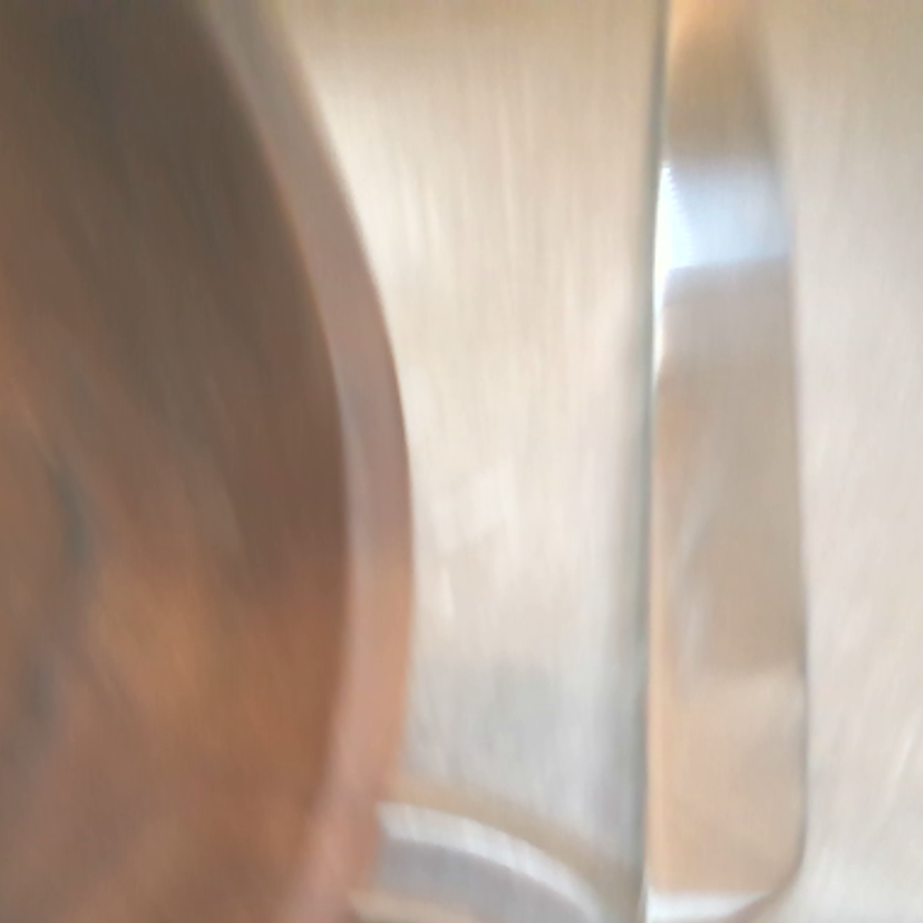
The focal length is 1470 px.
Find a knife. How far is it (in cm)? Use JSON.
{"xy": [729, 607], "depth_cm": 18.5}
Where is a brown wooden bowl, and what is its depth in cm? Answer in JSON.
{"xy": [40, 242], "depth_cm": 16.8}
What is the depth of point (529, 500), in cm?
18.5
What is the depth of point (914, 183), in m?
0.186
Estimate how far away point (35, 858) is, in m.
0.173
